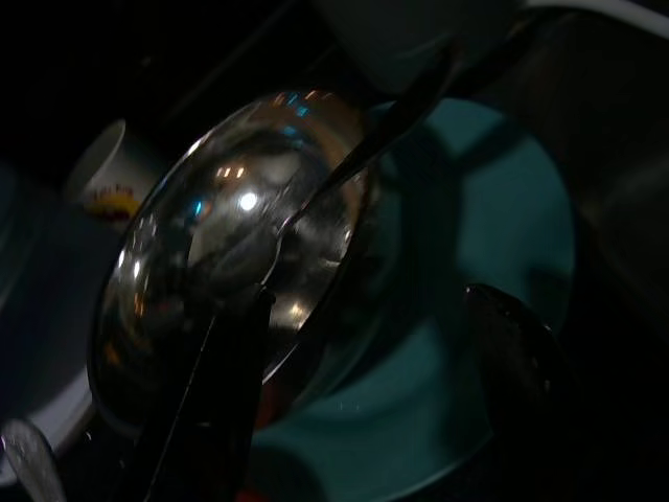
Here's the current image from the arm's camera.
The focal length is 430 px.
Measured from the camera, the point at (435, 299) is 18.0 centimeters away.
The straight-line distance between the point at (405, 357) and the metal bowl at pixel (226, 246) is 9.9 centimeters.
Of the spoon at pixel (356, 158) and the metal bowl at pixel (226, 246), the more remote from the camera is the metal bowl.
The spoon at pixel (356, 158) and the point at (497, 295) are 7.2 centimeters apart.
